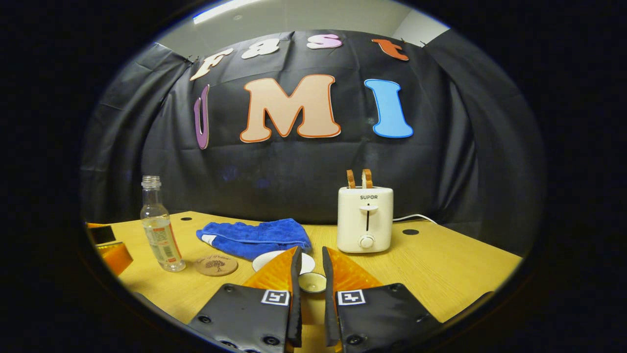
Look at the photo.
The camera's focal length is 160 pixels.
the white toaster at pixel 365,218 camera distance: 312 mm.
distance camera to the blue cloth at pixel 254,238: 342 mm.
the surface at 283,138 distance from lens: 551 mm.
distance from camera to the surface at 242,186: 596 mm.
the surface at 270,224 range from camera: 432 mm.
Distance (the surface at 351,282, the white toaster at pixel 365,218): 252 mm.
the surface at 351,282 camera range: 76 mm.
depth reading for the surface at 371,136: 523 mm.
